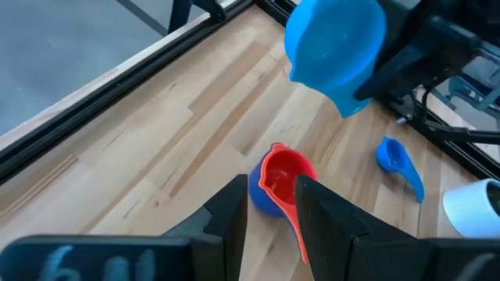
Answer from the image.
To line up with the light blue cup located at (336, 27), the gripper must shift right.
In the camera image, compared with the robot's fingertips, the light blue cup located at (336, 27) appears higher.
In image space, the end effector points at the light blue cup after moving up.
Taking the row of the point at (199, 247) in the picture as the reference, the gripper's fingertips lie above it.
